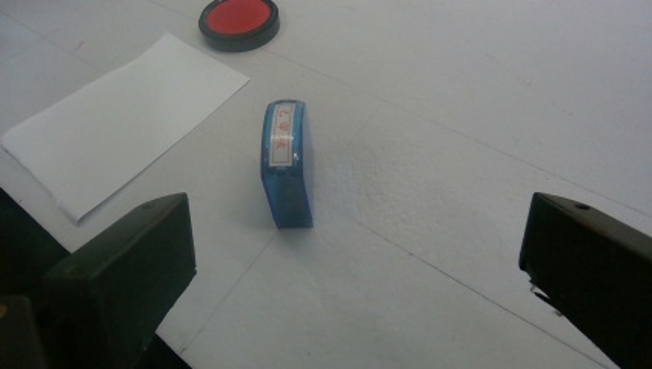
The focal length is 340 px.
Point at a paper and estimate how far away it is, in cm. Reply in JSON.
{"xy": [116, 125], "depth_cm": 24.3}
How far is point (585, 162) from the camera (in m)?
0.205
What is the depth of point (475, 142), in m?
0.218
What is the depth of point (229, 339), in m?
0.165
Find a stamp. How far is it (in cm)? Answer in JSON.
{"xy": [288, 162], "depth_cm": 15.0}
